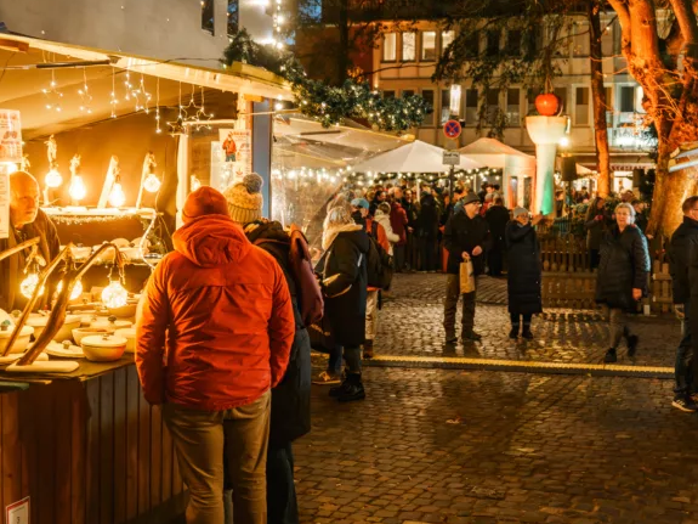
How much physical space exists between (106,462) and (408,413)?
3517 mm

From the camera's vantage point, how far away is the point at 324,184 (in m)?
9.36

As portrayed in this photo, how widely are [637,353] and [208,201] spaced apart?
301 inches

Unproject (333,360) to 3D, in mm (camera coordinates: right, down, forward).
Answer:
(-152, 1028, 9497)

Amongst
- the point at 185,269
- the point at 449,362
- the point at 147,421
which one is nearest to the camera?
the point at 185,269

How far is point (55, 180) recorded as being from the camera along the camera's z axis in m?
8.65

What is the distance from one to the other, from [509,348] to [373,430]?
402 centimetres

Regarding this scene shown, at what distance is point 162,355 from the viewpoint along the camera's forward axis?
4291mm

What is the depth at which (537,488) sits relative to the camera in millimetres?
6046

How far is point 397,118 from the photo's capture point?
29.1 feet

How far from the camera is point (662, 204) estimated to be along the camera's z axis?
15.0 m

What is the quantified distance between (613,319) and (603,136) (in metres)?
14.7

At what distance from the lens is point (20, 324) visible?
463 cm

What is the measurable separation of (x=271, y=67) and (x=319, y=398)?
3466 millimetres

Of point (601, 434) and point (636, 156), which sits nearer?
point (601, 434)

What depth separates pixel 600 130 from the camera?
77.3 feet

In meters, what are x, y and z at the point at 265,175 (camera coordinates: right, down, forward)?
(-0.73, -0.76, 7.92)

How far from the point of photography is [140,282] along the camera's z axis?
7615 mm

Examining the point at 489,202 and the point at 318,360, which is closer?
the point at 318,360

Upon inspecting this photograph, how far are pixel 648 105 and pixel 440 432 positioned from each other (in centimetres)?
929

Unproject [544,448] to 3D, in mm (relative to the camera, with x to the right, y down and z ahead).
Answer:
(1542, 1465, 6964)

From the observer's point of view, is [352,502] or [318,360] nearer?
[352,502]

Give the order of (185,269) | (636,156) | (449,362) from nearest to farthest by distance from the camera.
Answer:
(185,269), (449,362), (636,156)
